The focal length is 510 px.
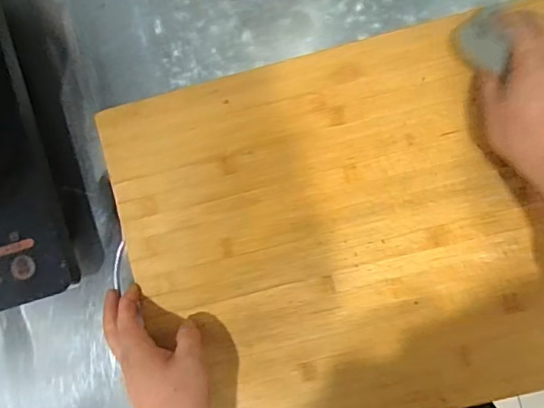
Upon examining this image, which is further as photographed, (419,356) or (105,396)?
(105,396)

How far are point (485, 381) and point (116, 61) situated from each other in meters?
0.49

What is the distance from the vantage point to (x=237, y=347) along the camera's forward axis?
1.672 feet

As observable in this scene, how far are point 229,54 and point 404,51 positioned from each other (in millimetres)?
178

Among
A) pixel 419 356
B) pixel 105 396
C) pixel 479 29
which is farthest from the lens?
pixel 105 396

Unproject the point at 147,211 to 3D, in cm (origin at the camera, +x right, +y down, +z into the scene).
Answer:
(-12.2, 0.8, 52.0)

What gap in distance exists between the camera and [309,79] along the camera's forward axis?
1.639ft

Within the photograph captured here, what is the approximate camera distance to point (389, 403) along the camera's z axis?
496 mm

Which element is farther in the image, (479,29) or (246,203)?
(246,203)

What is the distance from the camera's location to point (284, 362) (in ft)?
1.67

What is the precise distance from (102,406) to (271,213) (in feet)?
0.92

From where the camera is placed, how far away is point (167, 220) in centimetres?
51.8

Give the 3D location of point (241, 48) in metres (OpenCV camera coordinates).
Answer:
(-0.030, -0.161, 0.530)

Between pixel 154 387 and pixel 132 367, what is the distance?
2.9 cm

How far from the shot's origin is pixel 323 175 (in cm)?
49.9

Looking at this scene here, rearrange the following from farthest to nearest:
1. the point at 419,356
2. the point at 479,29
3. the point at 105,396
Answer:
the point at 105,396 → the point at 419,356 → the point at 479,29

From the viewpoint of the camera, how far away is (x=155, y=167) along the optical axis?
20.41 inches

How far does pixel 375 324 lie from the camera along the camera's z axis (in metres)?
0.49

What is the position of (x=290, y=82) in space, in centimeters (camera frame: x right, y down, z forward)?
(2.0, -12.0, 50.2)

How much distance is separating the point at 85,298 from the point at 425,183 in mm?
377

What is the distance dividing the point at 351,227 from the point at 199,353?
18.3cm

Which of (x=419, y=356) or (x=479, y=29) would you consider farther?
(x=419, y=356)

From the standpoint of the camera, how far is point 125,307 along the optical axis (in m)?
0.50
